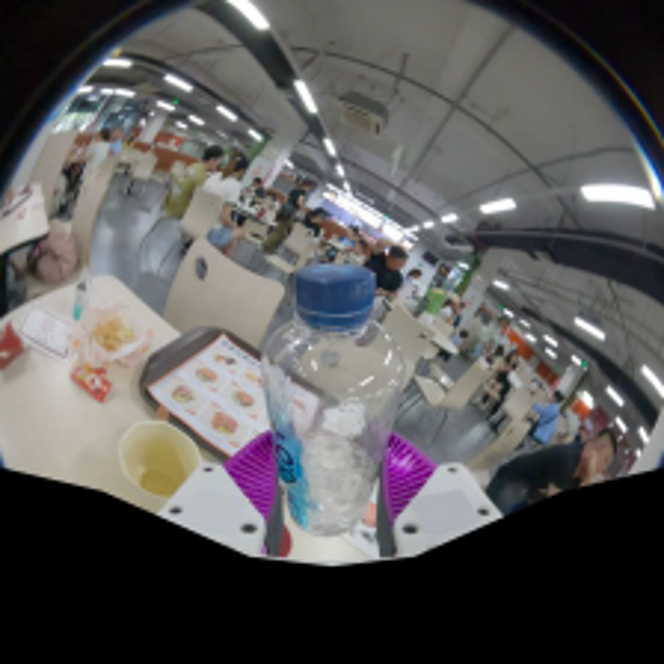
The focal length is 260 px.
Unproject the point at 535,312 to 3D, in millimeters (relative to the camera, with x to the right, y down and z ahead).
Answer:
(6453, -571, 6386)

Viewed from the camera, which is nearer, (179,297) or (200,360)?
(200,360)

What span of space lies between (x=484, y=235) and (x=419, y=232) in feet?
7.246

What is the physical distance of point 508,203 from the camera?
8.625ft

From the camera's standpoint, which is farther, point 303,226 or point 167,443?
point 303,226

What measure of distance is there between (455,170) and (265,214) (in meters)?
3.671

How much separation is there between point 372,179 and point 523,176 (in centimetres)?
490.1

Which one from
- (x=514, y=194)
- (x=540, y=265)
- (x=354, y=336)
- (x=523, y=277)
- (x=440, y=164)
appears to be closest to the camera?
(x=354, y=336)

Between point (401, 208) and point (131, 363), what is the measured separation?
303.82 inches

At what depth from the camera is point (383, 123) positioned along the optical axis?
292.8cm

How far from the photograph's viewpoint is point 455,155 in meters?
3.236

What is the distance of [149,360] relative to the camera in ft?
1.168

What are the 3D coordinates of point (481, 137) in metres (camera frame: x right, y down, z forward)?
(2.038, -2.653, 2.299)

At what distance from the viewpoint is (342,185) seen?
658.1 cm

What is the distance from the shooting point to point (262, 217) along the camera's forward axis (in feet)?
7.992

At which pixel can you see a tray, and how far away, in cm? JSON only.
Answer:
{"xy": [203, 386], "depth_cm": 41.3}

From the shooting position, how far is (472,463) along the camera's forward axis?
3.724 ft

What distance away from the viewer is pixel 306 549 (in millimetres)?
259

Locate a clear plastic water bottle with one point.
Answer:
[333, 401]

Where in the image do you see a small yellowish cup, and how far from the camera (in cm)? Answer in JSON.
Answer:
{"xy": [155, 457], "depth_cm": 22.5}

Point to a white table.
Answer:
(60, 416)
